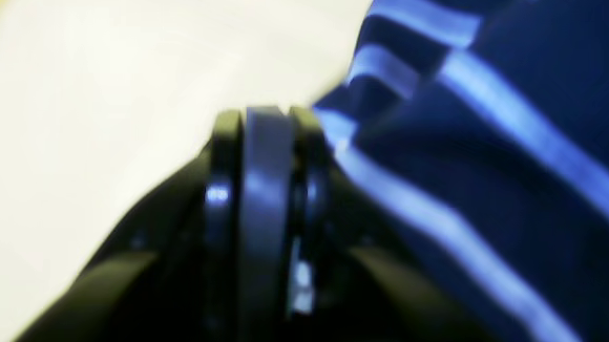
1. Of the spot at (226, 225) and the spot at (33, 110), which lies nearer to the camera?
the spot at (226, 225)
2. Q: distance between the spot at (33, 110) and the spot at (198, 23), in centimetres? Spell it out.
seven centimetres
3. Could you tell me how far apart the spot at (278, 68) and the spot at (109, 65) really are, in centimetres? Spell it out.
seven centimetres
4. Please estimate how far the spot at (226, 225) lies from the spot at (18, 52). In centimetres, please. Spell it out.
seventeen centimetres
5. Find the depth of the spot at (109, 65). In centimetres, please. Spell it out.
twenty-two centimetres
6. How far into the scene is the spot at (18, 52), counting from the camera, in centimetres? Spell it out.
twenty-two centimetres
